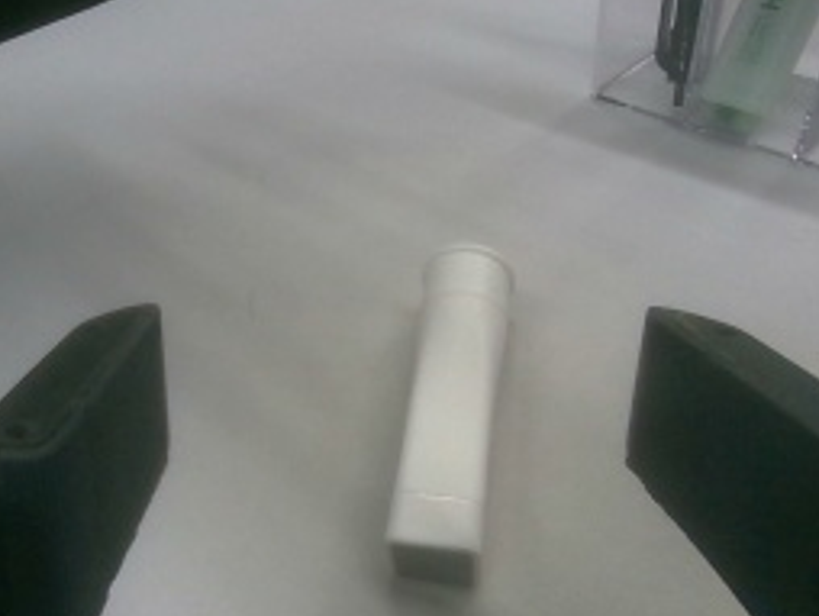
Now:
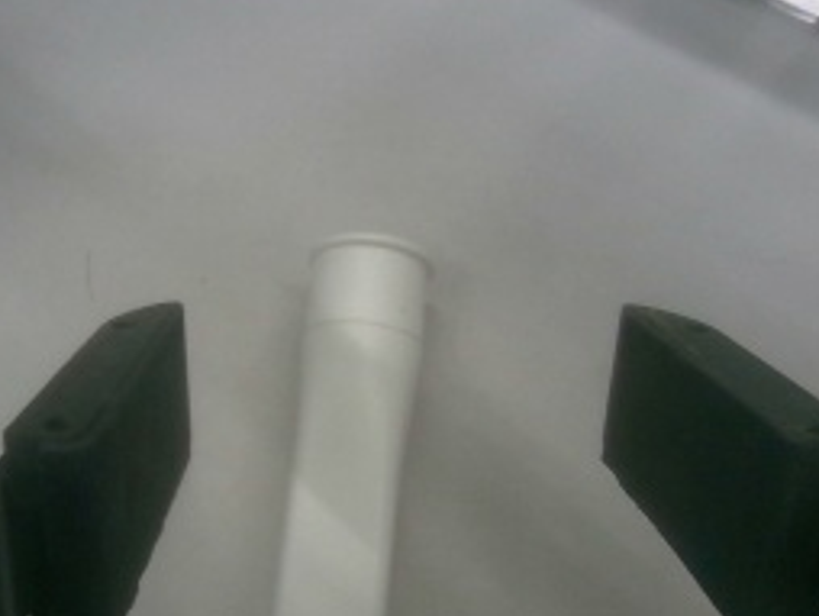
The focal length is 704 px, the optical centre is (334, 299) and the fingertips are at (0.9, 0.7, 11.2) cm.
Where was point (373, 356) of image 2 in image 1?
[478, 322]
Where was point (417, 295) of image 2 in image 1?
[505, 293]
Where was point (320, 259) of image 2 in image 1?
[434, 264]
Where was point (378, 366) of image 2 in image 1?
[481, 330]
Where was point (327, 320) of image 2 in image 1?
[443, 294]
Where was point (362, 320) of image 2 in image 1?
[470, 295]
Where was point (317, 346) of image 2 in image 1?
[434, 314]
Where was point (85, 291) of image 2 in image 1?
[248, 313]
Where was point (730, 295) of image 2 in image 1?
[744, 316]
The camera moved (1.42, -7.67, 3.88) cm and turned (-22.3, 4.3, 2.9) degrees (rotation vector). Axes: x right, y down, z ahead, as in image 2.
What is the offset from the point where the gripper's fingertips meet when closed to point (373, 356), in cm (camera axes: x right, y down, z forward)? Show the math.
Same point in image 1: (478, 322)
Lens distortion: small
Without the rotation = (478, 322) rotated by (22.3, -4.3, -2.9) degrees = (425, 32)
Disparity in y = 32 − 356 = -324 px
Pixels from centre = 32 − 299 = -267 px
Depth = (focal length × move down − pixels from centre × move ahead) / disparity = (704 × (-7.67) − (-267) × 3.88) / (-324) = (-5399.68 − (-1035.96)) / (-324) = -4363.72 / (-324) = 13.5 cm
Right of the camera = (x − centre x) × depth / focal length = (373 − 334) × 13.5 / 704 = 0.7 cm
Down from the camera = (y − centre y) × depth / focal length = (356 − 299) × 13.5 / 704 = 1.1 cm
From the fingertips = (right, down, depth) − fingertips = (0.7, 1.1, 13.5) − (0.9, 0.7, 11.2) = (-0.2, 0.4, 2.3) cm
Between the fingers? no
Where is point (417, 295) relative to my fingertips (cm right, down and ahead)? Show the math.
Same point in image 1: (505, 293)
Lens distortion: small
Without the rotation = (505, 293) rotated by (22.3, -4.3, -2.9) degrees = (454, -3)
Disparity in y = -3 − 295 = -298 px
Pixels from centre = -3 − 299 = -302 px
Depth = (focal length × move down − pixels from centre × move ahead) / disparity = (704 × (-7.67) − (-302) × 3.88) / (-298) = (-5399.68 − (-1171.76)) / (-298) = -4227.92 / (-298) = 14.2 cm
Right of the camera = (x − centre x) × depth / focal length = (417 − 334) × 14.2 / 704 = 1.7 cm
Down from the camera = (y − centre y) × depth / focal length = (295 − 299) × 14.2 / 704 = -0.1 cm
From the fingertips = (right, down, depth) − fingertips = (1.7, -0.1, 14.2) − (0.9, 0.7, 11.2) = (0.8, -0.8, 3.0) cm
Between the fingers? no
